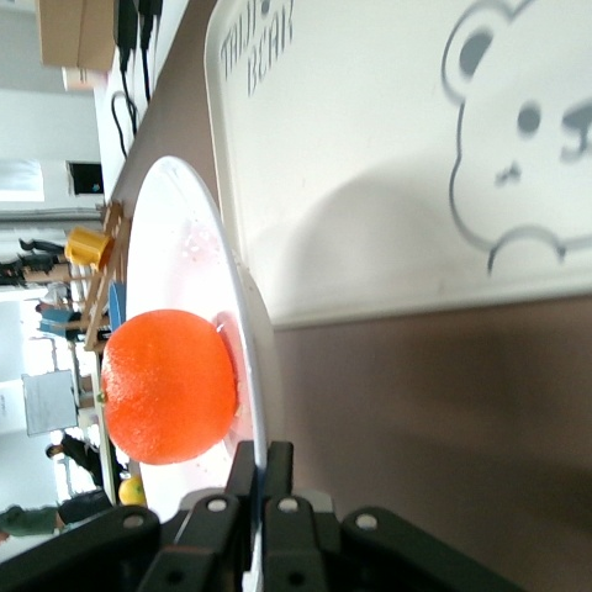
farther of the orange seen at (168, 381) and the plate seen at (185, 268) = the plate
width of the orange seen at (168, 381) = 5.7cm
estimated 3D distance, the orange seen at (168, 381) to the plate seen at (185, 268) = 7.2cm
